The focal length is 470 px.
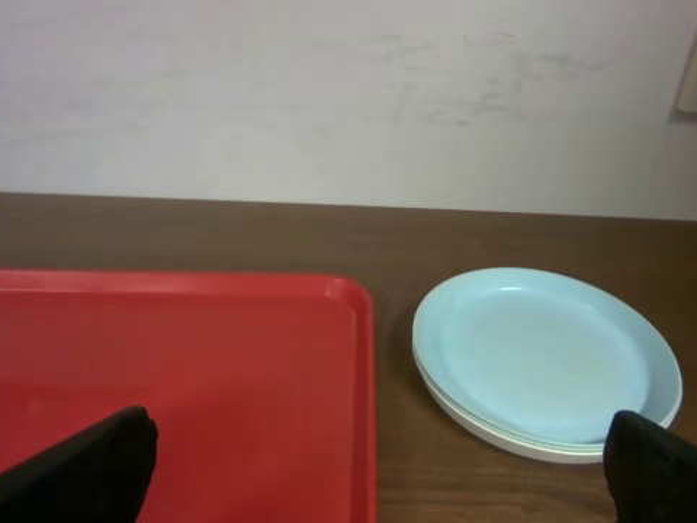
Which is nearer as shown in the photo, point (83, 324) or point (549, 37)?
point (83, 324)

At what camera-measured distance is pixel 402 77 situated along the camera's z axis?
0.545 metres

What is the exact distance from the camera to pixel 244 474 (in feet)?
0.913

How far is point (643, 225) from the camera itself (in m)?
0.574

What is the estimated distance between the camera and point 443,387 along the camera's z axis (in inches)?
12.26

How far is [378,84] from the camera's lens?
1.811 ft

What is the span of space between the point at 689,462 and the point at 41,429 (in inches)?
13.92

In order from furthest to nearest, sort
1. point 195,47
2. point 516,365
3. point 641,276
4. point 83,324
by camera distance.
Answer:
point 195,47 > point 641,276 > point 83,324 > point 516,365

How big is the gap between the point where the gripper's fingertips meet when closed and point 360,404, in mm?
225

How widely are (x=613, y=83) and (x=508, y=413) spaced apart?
42.9 centimetres

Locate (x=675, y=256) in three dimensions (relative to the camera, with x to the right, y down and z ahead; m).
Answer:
(0.367, -0.006, 0.502)

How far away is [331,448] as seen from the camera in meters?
0.292

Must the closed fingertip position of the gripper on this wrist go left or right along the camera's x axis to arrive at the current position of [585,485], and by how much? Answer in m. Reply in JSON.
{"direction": "right", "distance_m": 0.133}

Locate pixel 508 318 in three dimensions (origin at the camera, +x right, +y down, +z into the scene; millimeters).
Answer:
(134, 48, 387)

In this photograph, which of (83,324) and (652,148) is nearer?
(83,324)

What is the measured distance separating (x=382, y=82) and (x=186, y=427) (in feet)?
1.391

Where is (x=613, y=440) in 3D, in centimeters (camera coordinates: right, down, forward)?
(5.3, 3.6, 9.0)

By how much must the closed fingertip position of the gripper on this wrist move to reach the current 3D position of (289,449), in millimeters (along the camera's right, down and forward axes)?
(-41, 81, 197)

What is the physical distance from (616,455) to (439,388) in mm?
220

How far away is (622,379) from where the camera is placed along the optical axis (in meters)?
0.328

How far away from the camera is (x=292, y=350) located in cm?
37.1

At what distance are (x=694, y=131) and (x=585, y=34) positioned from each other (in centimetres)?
18.9

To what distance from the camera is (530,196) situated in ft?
1.980

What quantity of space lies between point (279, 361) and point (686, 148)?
1.816 ft

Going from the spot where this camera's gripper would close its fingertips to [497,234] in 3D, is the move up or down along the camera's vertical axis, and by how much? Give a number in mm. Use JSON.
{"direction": "up", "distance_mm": 66}

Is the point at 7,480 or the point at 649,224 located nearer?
the point at 7,480

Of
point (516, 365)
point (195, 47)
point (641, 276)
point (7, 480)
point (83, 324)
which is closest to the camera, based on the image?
point (7, 480)
